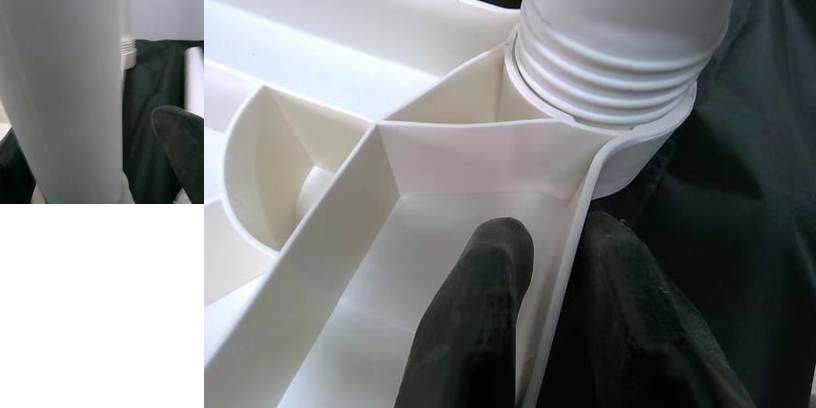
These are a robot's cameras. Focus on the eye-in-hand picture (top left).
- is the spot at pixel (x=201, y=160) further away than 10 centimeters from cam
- No.
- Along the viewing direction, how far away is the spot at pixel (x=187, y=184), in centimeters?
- The depth is 7.1 centimeters.
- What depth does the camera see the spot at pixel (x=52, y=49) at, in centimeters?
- Around 4.8 centimeters.
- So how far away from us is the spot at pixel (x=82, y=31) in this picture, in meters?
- About 0.048 meters.
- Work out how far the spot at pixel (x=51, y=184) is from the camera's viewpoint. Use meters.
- Approximately 0.066 meters.
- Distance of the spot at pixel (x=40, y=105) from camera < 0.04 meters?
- No.
